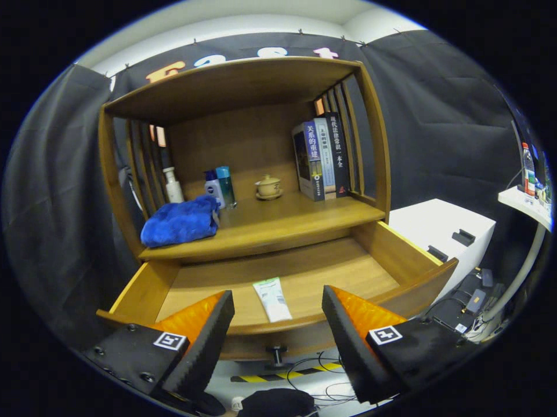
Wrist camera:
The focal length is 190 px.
measured distance the pulled-out drawer @ (300,277) to the white tube @ (271,299):
88 mm
depth to the blue cloth @ (180,222):
359 mm
closer to viewer the white tube @ (271,299) vs the counter @ (282,223):
The white tube
camera-to-pulled-out drawer @ (300,277) distance:
371 mm
the point at (138,234) distance to camera:
347 mm
depth reading for the lidded cup @ (268,186):
594 mm
estimated depth of the point at (291,77):
350 mm
